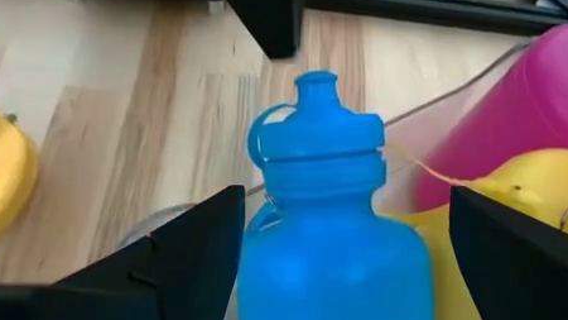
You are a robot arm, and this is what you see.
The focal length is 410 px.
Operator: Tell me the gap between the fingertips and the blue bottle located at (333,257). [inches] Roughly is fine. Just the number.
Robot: 1
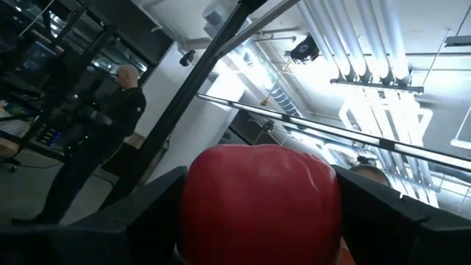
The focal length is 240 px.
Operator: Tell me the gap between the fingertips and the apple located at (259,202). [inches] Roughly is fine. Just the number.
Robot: 1
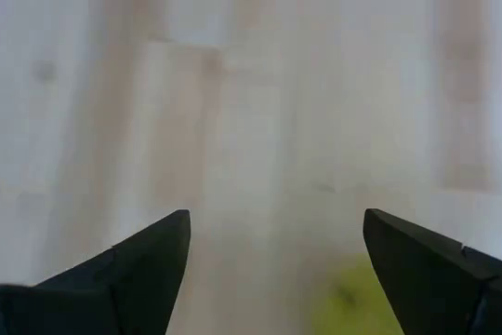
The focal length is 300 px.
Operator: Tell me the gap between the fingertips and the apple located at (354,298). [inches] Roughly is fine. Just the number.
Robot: 3
